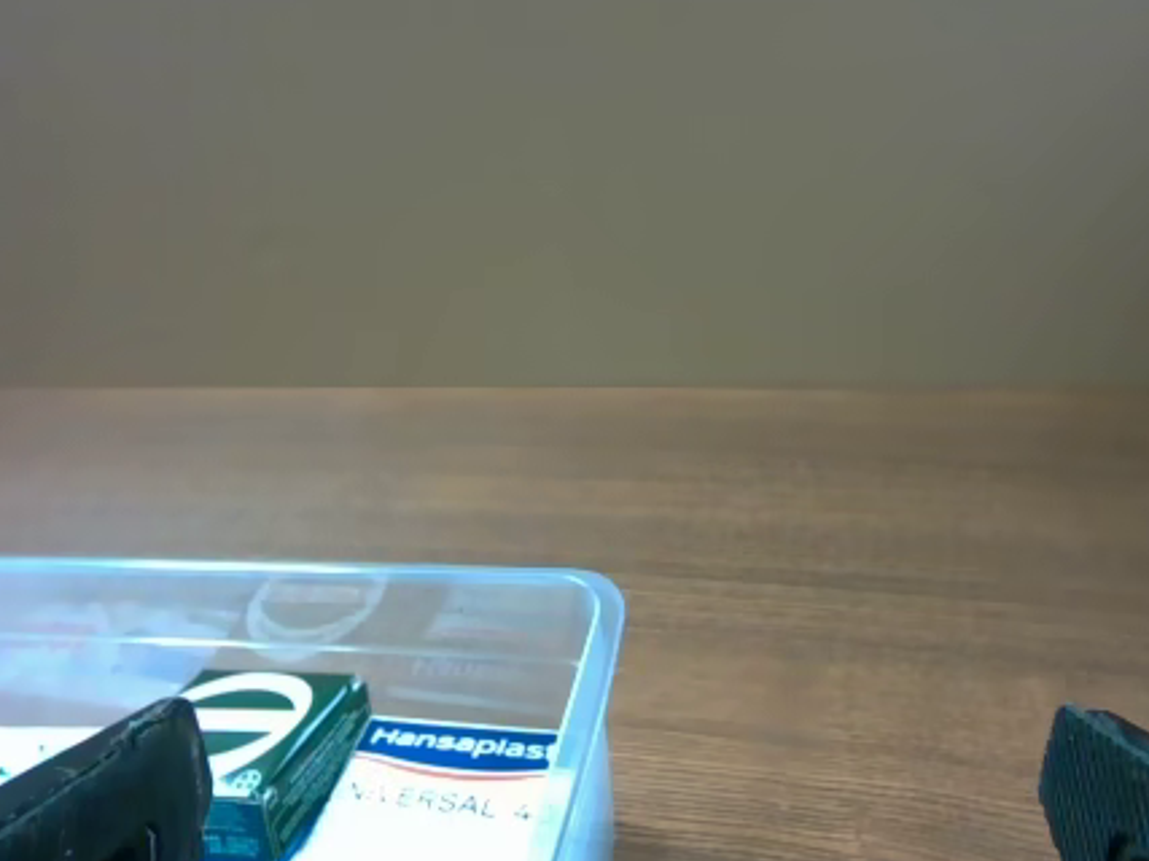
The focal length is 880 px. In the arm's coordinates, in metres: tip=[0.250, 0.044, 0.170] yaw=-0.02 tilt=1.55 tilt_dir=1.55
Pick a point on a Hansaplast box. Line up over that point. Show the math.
Hansaplast box: at (442, 768)
Where the gripper would land: below the image
Gap right in the image ~ -0.077 m
Gap up in the image ~ 0.130 m
Image right, in the arm's axes = (cos(yaw), sin(yaw)) = (cos(-0.02), sin(-0.02)) = (1.000, -0.020)
Image up, in the arm's axes = (-sin(yaw), cos(yaw)) = (0.020, 1.000)
Move = gap right * image right + gap up * image up = -0.077 * (1.000, -0.020) + 0.130 * (0.020, 1.000) = (-0.074, 0.132) m
Goal = tip + move = (0.250, 0.044) + (-0.074, 0.132) = (0.176, 0.176) m
Length of the move = sqrt((-0.074)**2 + 0.132**2) = 0.151 m
Lined up to begin with (within 0.02 m)? 0.151 >= 0.02, so no
